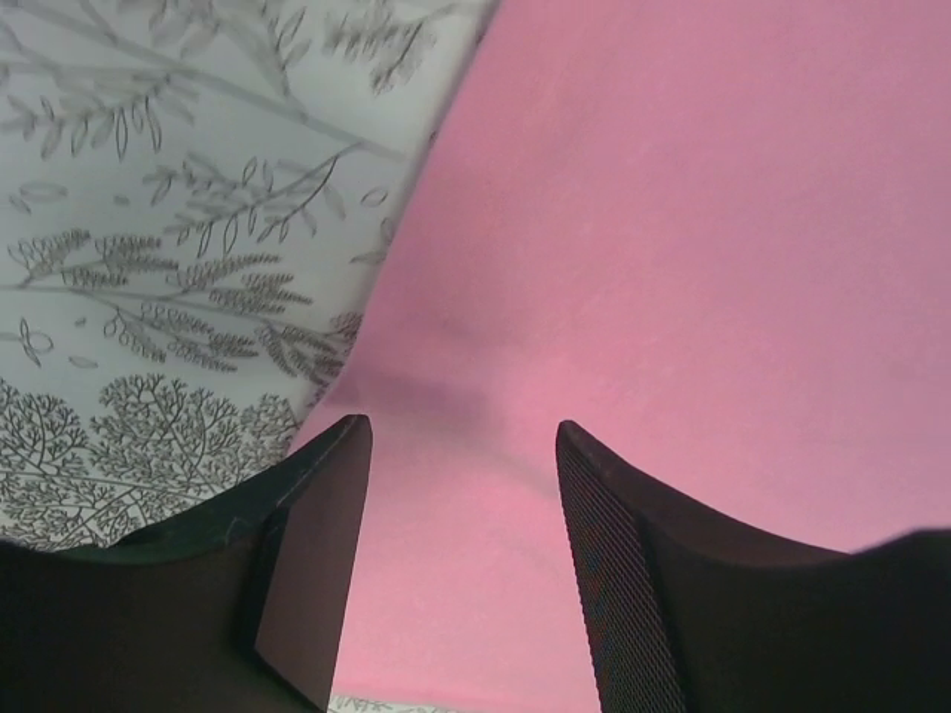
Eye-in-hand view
How far does the hand need to go straight ahead to be even with the pink cloth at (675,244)?
(A) 0.5 inches
(B) 1.0 inches
(C) 2.0 inches
(D) 4.2 inches
C
Checking alignment with the pink cloth: does the arm go left or right?
(A) left
(B) right
B
